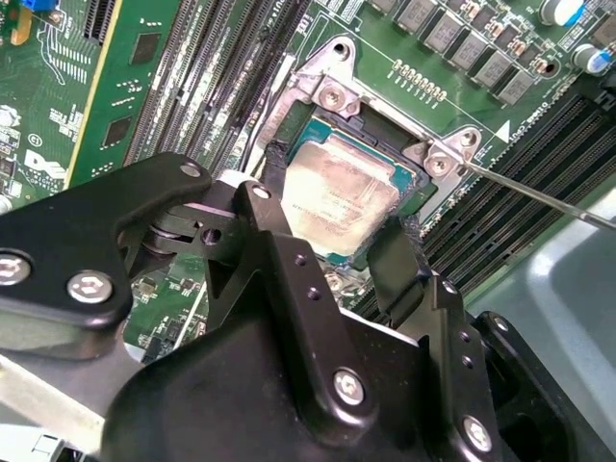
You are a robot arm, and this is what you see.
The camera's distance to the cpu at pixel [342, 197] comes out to 14.6cm.
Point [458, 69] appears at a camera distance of 12.5cm.
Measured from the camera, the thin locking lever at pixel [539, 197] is 10.7cm away.
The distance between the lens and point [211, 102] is 13.2cm.
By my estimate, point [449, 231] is 16.1cm from the camera.
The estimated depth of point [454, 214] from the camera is 15.7cm.
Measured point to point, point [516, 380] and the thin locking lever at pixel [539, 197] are 5.0cm apart.
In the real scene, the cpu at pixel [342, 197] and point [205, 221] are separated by 6.0cm, point to point.
